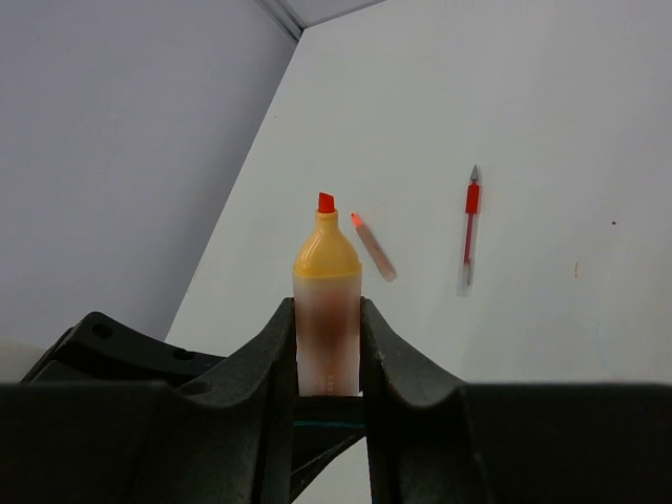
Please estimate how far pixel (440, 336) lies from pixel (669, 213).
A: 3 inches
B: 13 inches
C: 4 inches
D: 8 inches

D

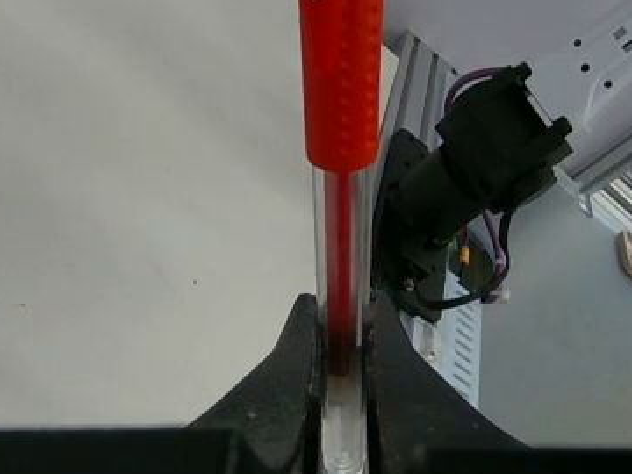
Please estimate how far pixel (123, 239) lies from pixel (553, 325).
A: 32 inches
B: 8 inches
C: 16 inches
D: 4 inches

C

